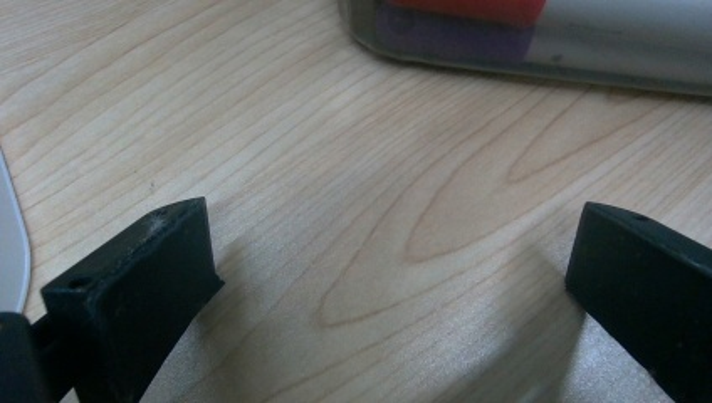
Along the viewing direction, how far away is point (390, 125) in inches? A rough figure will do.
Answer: Around 5 in.
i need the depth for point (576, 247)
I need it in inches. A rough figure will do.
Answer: Around 3 in.
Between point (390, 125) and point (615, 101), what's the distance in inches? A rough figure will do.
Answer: Around 3 in.
